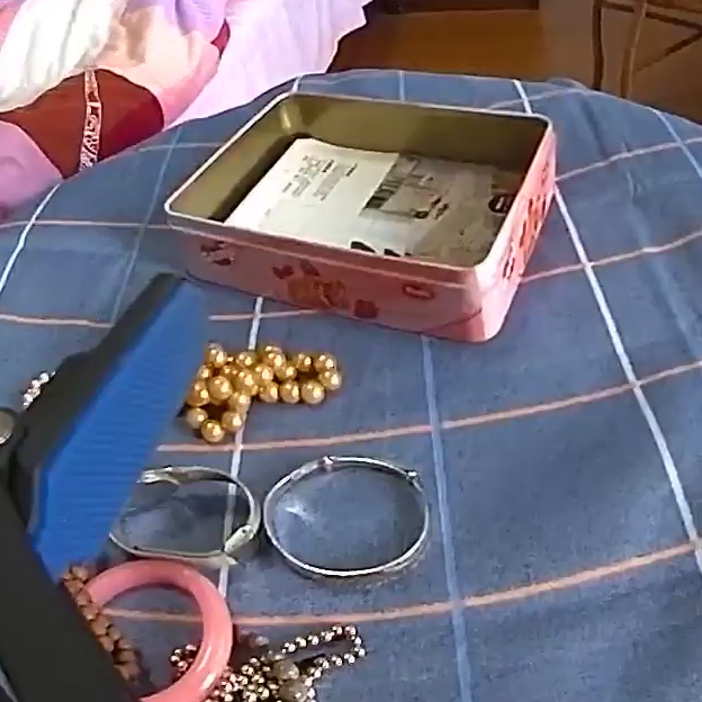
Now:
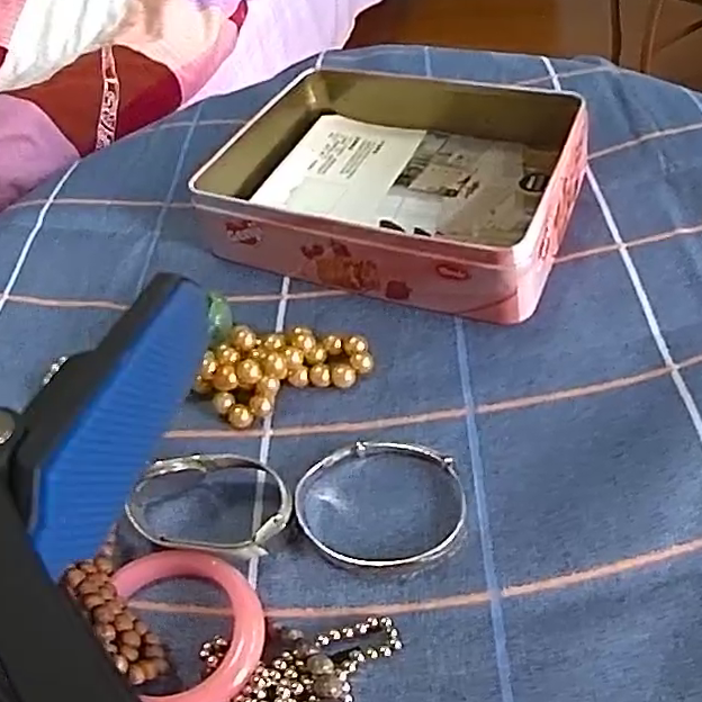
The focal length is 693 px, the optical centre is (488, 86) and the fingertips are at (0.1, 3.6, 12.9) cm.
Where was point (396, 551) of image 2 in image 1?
[360, 561]
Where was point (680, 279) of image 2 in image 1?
[645, 297]
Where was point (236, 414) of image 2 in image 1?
[209, 429]
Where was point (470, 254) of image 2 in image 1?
[436, 274]
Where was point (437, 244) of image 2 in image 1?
[404, 265]
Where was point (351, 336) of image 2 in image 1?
[320, 355]
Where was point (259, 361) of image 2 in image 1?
[230, 378]
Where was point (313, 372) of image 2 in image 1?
[283, 389]
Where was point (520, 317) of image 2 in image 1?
[485, 336]
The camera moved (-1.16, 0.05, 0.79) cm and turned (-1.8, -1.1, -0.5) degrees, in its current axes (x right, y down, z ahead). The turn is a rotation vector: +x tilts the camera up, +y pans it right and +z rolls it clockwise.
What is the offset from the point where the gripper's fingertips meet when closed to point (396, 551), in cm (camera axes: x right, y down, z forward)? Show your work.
Same point in image 1: (360, 561)
Lens distortion: too large to triangulate
Estimated depth ~ 21.5 cm
Right of the camera ~ -3.5 cm
Down from the camera ~ 17.4 cm
Offset = (right, down, depth) - fingertips = (-3.5, 17.4, 21.5) - (0.1, 3.6, 12.9) = (-3.6, 13.8, 8.6) cm
Would the fingertips close on that exact spot? no
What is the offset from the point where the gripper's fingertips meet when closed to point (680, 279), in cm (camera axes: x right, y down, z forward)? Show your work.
Same point in image 1: (645, 297)
Lens distortion: too large to triangulate
Estimated depth ~ 33.5 cm
Right of the camera ~ 9.8 cm
Down from the camera ~ 9.9 cm
Offset = (right, down, depth) - fingertips = (9.8, 9.9, 33.5) - (0.1, 3.6, 12.9) = (9.7, 6.3, 20.6) cm
Would the fingertips close on that exact spot? no
